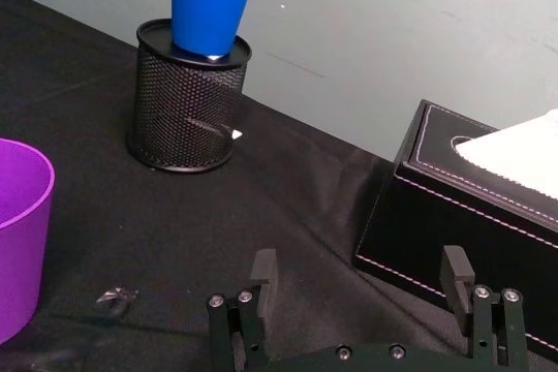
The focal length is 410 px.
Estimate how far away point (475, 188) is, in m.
0.250
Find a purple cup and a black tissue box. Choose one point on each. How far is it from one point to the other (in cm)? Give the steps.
Purple cup: at (16, 231), depth ≈ 14.8 cm
Black tissue box: at (506, 221), depth ≈ 24.2 cm
Gap across the image ≈ 22.2 cm
Depth gap = 24.2 - 14.8 = 9.4 cm
Total distance = √(gap across the image² + depth gap²) = √(22.2² + 9.4²) = 24.1 cm
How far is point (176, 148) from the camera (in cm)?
31.0
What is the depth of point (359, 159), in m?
0.420
